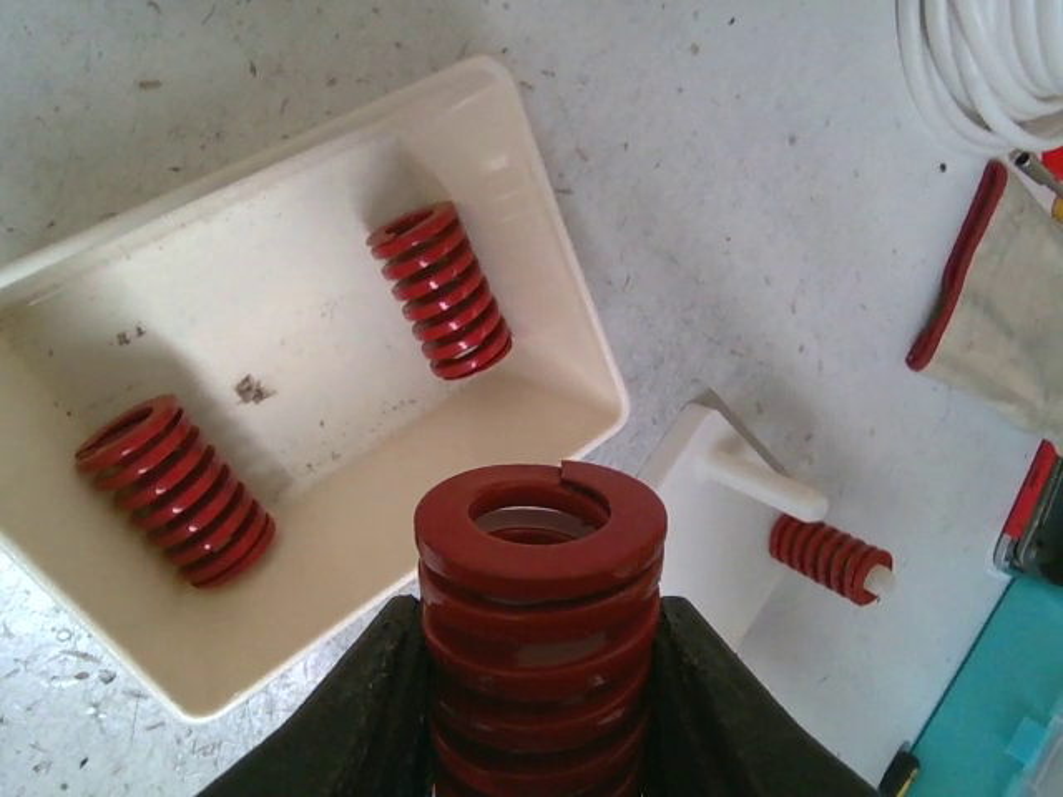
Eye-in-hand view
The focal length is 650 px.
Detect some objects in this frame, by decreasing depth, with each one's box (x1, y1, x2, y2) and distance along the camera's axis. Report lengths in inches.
- beige fabric pouch: [907, 161, 1063, 447]; 15.8 in
- white plastic peg stand: [639, 402, 827, 653]; 12.4 in
- white coiled cable: [897, 0, 1063, 156]; 12.2 in
- cream plastic tray: [0, 58, 628, 719]; 7.8 in

